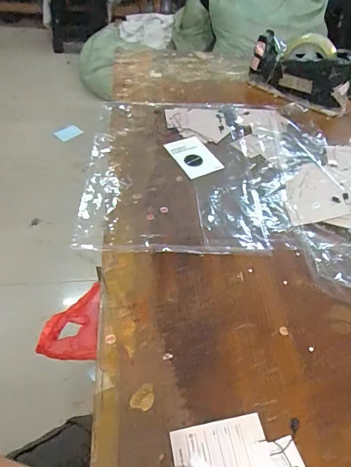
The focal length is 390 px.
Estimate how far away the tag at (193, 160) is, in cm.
64.3
